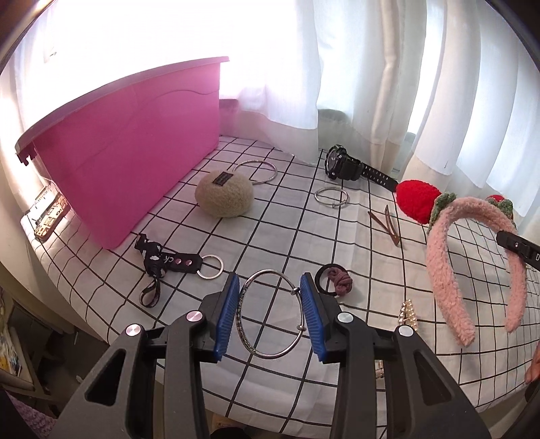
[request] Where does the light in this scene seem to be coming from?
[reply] Bright light is coming through the sheer white curtains at the back.
[request] How much is the distance from the spot located at (338,230) to the pink plastic storage box located at (135,162)?
[reply] 0.264 m
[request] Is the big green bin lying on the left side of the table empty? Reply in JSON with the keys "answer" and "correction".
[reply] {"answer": "can't tell, its inside isn't clearly visible", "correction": "the big bin on the left is pink, not green"}
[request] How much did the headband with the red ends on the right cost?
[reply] The photo doesn't show what it cost, so I can't tell.
